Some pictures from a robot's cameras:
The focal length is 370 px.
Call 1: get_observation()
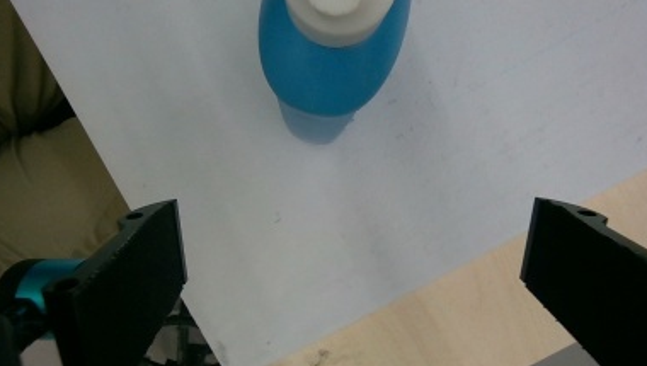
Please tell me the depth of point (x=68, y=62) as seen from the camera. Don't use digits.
Twenty-eight centimetres
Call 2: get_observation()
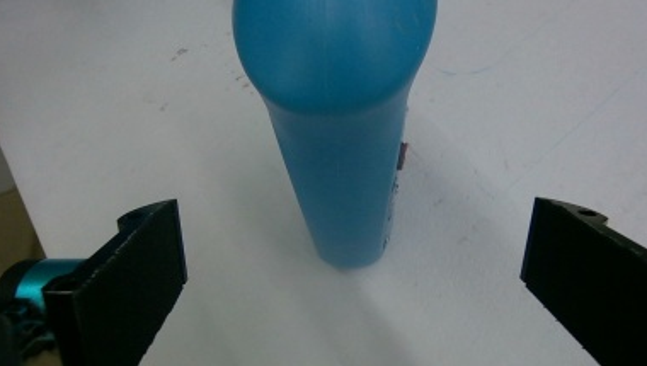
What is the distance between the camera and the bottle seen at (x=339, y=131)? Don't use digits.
Nine centimetres
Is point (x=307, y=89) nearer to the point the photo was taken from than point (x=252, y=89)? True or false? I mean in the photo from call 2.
True
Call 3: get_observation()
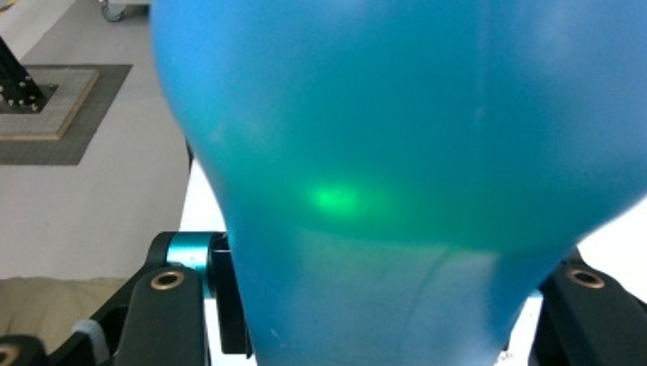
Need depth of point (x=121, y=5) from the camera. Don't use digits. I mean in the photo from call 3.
One hundred eighty centimetres
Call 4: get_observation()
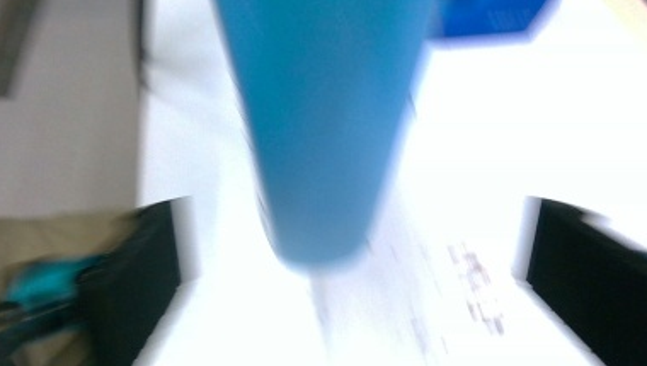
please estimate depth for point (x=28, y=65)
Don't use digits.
One hundred twenty-four centimetres
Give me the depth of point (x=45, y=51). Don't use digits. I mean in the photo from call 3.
One hundred seventy-one centimetres
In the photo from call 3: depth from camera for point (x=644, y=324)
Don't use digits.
Six centimetres
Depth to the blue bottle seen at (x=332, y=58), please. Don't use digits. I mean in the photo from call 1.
Twelve centimetres
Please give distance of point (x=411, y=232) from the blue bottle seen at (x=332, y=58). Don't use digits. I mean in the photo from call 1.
Twenty-one centimetres
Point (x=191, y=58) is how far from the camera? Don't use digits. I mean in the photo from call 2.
Thirty-one centimetres
